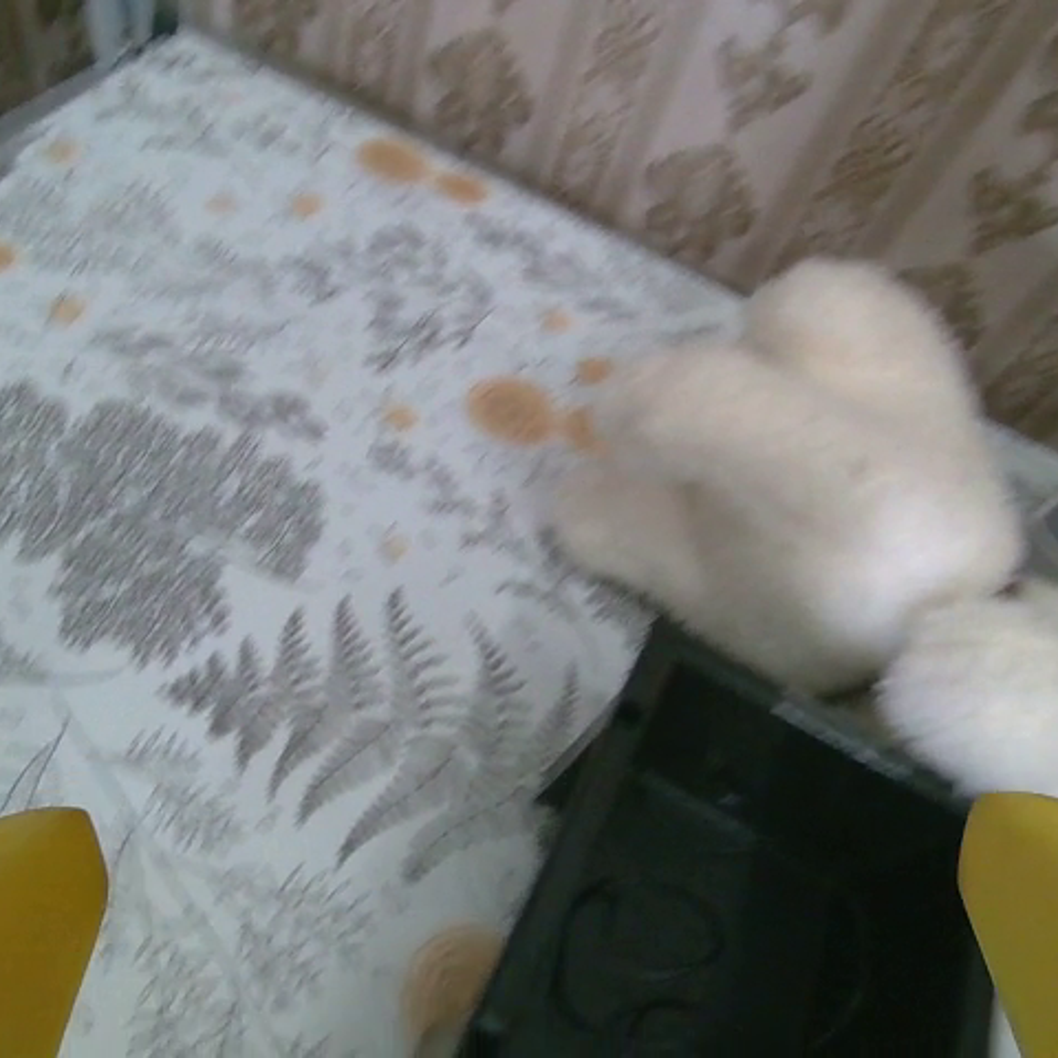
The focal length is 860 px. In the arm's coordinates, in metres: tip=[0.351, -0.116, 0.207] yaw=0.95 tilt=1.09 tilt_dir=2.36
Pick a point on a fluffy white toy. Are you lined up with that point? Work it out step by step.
Fluffy white toy: at (792, 494)
Spot straight below the gripper: (333, 1021)
Offset right in the image ~ 0.113 m
Offset up in the image ~ 0.134 m
Image right, in the arm's axes = (cos(yaw), sin(yaw)) = (cos(0.95), sin(0.95)) = (0.582, 0.813)
Image up, in the arm's axes = (-sin(yaw), cos(yaw)) = (-0.813, 0.582)
Move = offset right * image right + offset up * image up = 0.113 * (0.582, 0.813) + 0.134 * (-0.813, 0.582) = (-0.043, 0.170) m
Goal = tip + move = (0.351, -0.116) + (-0.043, 0.170) = (0.308, 0.054) m
Length of the move = sqrt((-0.043)**2 + 0.170**2) = 0.175 m
Lined up (within 0.02 m)? 0.175 >= 0.02, so no
